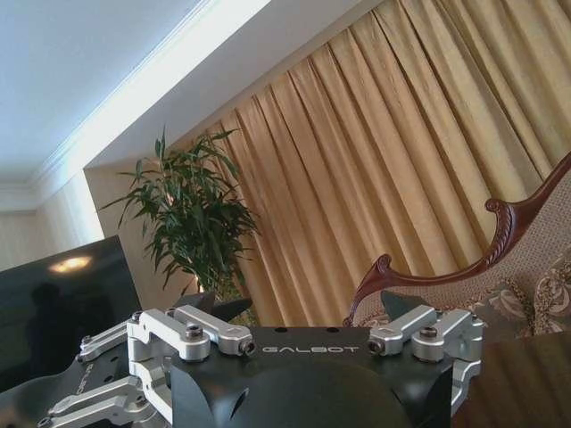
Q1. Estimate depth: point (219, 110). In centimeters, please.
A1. 272.9 cm

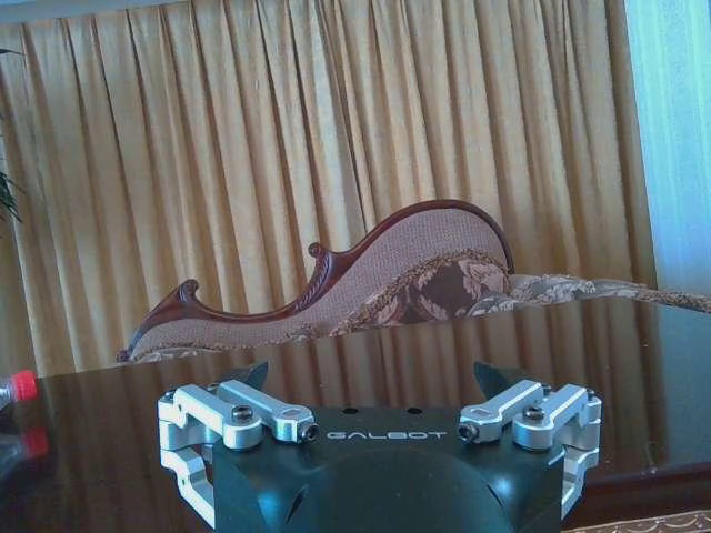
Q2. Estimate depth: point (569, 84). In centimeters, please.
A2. 234.2 cm

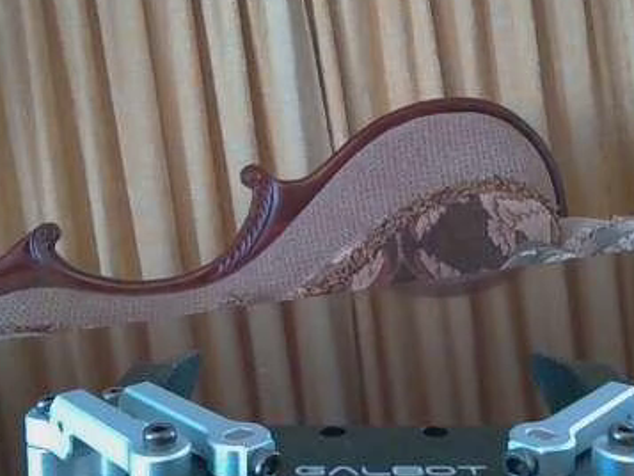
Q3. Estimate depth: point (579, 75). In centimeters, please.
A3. 233.9 cm

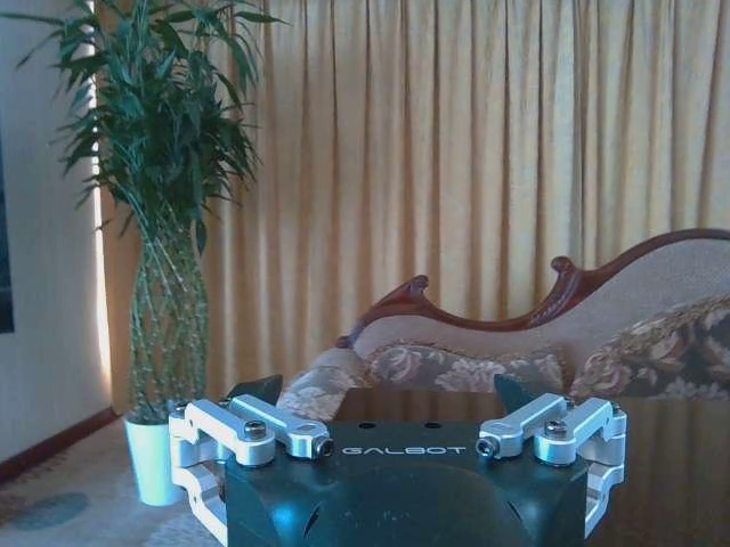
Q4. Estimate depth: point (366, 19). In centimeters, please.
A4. 226.0 cm

